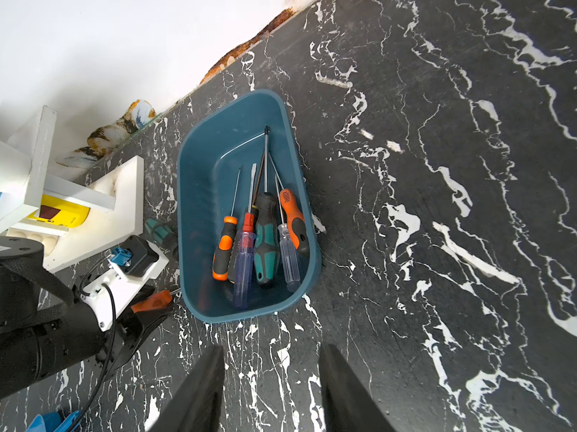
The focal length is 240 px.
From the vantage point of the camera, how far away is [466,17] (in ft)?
0.952

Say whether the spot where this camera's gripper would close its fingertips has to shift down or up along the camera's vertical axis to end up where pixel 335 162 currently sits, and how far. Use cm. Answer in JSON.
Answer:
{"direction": "up", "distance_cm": 11.4}

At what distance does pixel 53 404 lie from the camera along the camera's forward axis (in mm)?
400

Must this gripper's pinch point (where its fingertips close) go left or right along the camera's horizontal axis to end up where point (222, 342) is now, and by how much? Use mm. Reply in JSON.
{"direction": "left", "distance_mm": 79}

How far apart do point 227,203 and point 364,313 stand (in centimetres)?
22.6

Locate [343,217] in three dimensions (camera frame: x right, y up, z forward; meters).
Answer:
(0.062, -0.003, 0.285)

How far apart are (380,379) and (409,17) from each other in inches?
15.42

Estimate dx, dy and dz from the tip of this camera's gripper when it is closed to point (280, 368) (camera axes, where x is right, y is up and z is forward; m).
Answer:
(-0.003, -0.108, 0.176)

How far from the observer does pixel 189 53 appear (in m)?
0.441

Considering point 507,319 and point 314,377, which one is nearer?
point 507,319

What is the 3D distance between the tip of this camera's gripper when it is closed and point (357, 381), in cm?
3.4

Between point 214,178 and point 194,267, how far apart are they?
0.462 ft

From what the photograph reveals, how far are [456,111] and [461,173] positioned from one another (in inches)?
2.56

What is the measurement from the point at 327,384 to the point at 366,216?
0.692 feet

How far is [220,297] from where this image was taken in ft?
0.956

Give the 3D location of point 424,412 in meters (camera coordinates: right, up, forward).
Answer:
(0.116, -0.158, 0.215)

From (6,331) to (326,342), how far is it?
0.961 feet

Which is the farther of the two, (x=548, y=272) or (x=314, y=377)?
(x=314, y=377)

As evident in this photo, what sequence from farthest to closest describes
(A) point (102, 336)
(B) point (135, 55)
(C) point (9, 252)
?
(B) point (135, 55), (A) point (102, 336), (C) point (9, 252)

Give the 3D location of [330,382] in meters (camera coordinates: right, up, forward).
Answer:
(0.014, -0.051, 0.081)

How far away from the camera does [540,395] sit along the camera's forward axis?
194 millimetres

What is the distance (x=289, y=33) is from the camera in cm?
39.8

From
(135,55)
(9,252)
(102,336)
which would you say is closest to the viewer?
(9,252)

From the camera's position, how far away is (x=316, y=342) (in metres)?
0.263

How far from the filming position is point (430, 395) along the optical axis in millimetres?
217

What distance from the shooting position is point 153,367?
0.337 metres

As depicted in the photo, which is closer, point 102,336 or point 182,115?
point 102,336
